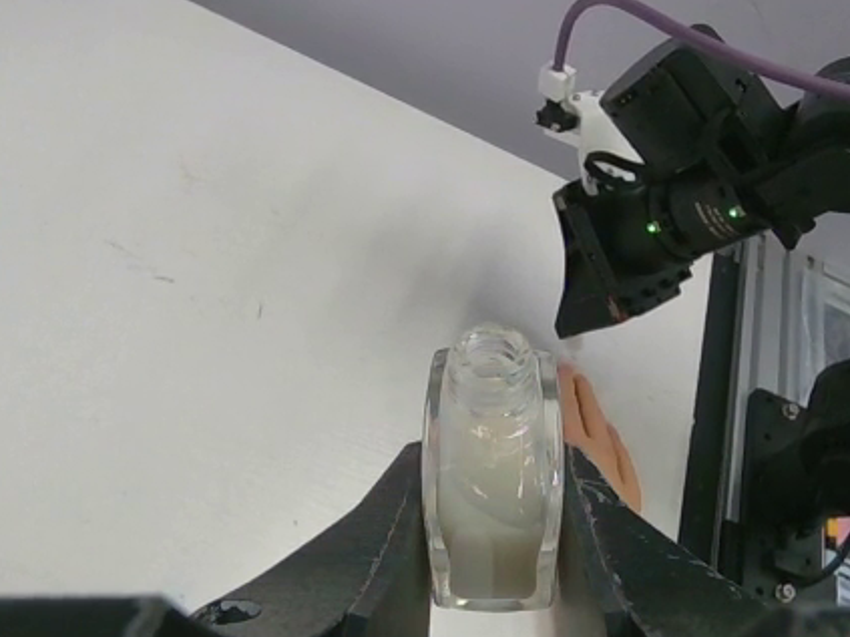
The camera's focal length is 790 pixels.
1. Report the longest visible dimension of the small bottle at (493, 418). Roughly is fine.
End to end, the small bottle at (493, 418) spans about 4 centimeters.
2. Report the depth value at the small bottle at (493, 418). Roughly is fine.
The photo places the small bottle at (493, 418) at a depth of 12 centimeters.
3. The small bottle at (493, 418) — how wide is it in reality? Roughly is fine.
The real-world width of the small bottle at (493, 418) is close to 2 centimeters.
